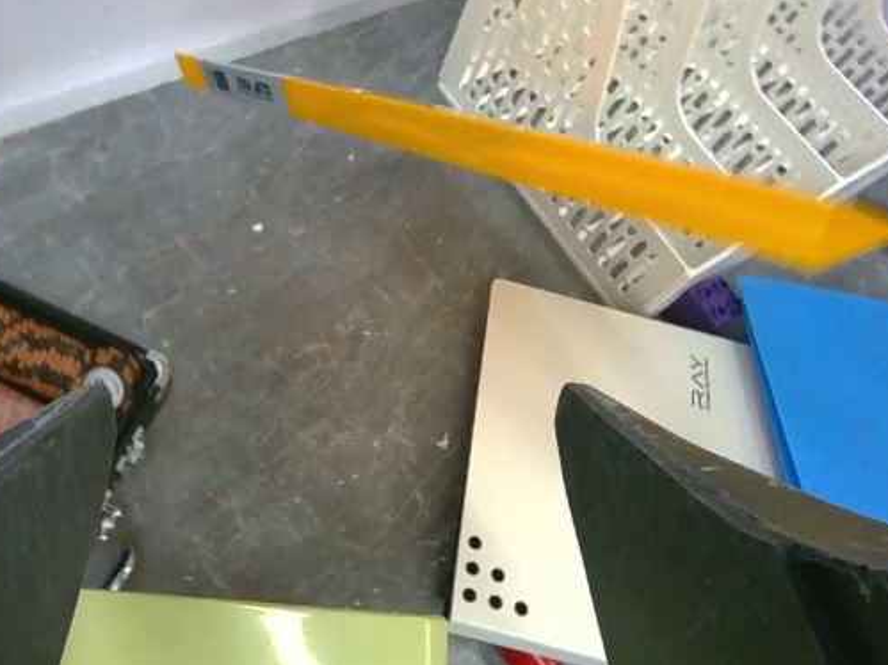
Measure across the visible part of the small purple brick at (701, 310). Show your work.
Actual size ≈ 4.3 cm
Edge pixels: (681, 324), (732, 290)
Size in the image = √((732 - 681)² + (324 - 290)²) = 61 px
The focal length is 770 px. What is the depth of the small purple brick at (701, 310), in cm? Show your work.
Depth = focal length · actual size / size in the image = 770 · 4.3 / 61 = 54.3 cm
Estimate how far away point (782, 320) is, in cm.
53.9
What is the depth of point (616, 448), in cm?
11.7
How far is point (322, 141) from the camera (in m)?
0.605
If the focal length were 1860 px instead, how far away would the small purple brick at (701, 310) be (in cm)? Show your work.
Depth = focal length · actual size / size in the image = 1860 · 4.3 / 61 = 131.1 cm
